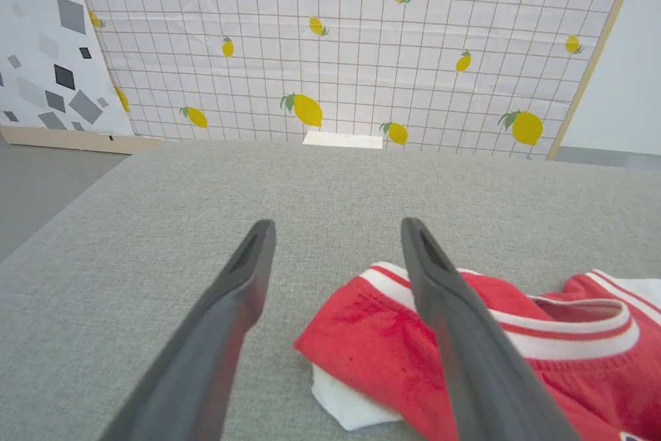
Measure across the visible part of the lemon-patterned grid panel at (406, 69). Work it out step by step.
Physical span ≈ 125.5 cm
Opposite edges: (108, 69), (591, 69)
Span in the image = 591 − 108 = 483 px
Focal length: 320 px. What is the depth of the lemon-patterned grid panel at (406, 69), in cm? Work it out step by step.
Depth = focal length × physical span / span in the image = 320 × 125.5 / 483 = 83.1 cm
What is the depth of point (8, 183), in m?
0.973
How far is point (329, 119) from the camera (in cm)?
90.5
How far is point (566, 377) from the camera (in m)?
0.142
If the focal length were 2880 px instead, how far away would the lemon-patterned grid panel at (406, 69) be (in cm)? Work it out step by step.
Depth = focal length × physical span / span in the image = 2880 × 125.5 / 483 = 748.3 cm
